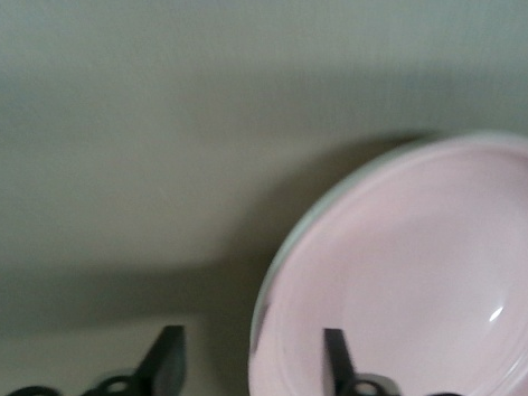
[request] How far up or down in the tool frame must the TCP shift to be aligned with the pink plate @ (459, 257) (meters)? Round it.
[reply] Up 0.03 meters
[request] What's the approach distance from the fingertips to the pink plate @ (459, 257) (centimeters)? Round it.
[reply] 5 centimeters
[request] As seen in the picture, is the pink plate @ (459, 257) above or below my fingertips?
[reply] Above
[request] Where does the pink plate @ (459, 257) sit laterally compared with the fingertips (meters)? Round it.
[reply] Right 0.10 meters
